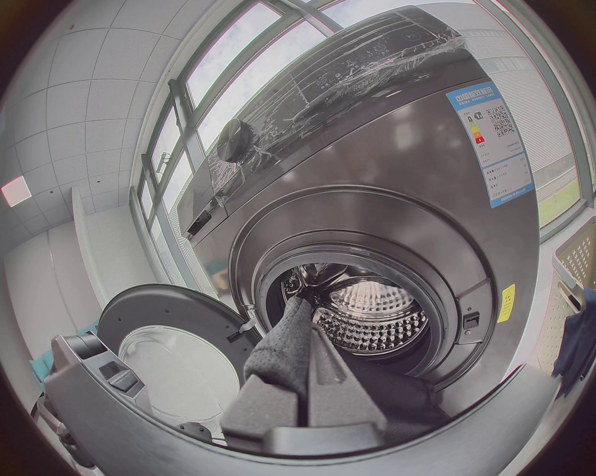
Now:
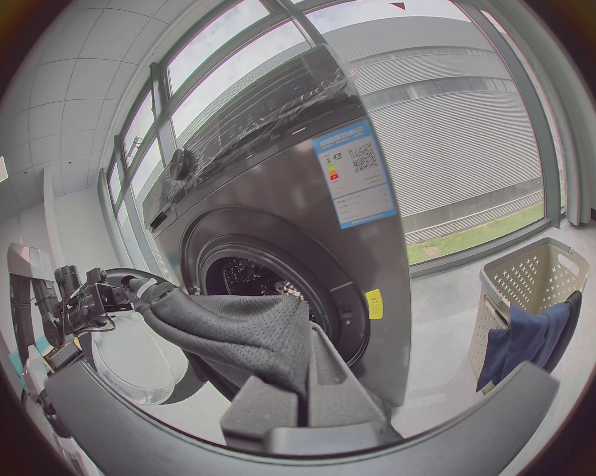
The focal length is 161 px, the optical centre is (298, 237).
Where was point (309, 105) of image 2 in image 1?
[434, 54]
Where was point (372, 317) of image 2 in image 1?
[499, 320]
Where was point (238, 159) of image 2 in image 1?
[338, 115]
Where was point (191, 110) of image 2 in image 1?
[218, 120]
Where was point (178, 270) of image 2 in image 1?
[225, 284]
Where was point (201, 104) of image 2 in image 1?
[228, 112]
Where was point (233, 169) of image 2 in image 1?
[330, 131]
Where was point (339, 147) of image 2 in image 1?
[476, 105]
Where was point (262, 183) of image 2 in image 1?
[381, 147]
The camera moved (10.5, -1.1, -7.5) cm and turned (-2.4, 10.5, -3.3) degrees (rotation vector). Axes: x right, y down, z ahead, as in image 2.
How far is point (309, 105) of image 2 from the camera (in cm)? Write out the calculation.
In image 1: (434, 54)
Lens distortion: too large to triangulate
Estimated depth ~ 15.0 cm
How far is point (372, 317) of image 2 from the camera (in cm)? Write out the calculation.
In image 1: (499, 320)
Lens distortion: too large to triangulate
Estimated depth ~ 21.9 cm
